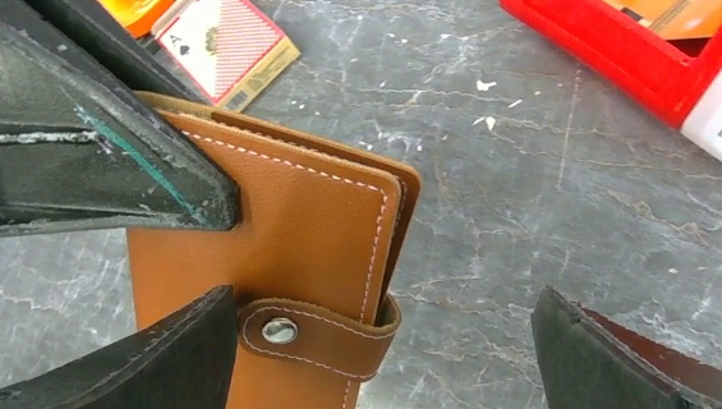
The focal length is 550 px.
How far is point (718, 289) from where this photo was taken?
235mm

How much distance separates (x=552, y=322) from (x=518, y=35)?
9.29 inches

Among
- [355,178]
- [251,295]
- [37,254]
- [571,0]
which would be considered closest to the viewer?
[355,178]

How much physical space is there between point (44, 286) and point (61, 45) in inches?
12.46

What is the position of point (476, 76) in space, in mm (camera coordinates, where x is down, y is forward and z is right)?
(-75, 324, 68)

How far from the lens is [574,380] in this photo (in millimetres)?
114

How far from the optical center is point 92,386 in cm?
8.2

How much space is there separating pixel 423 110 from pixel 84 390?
0.893ft

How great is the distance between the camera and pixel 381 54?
0.356m

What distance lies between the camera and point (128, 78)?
14.4 cm

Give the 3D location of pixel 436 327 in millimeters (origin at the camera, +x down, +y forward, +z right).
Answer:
(63, 277, 39)

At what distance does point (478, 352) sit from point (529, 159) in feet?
0.346

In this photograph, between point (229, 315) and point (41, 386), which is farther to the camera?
point (229, 315)

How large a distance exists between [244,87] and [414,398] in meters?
0.225

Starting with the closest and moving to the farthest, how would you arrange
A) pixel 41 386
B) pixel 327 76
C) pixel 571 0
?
pixel 41 386 → pixel 571 0 → pixel 327 76

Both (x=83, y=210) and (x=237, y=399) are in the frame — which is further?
(x=237, y=399)

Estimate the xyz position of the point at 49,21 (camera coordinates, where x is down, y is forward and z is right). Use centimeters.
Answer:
(-4.4, 14.0, -7.5)

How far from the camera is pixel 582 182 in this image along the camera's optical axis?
0.277 meters

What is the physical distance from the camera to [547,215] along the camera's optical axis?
0.277m

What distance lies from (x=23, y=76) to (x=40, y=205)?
3.3cm

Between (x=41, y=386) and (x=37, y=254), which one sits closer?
(x=41, y=386)

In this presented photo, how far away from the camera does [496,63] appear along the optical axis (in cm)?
32.2

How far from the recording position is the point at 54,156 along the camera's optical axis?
0.139 meters
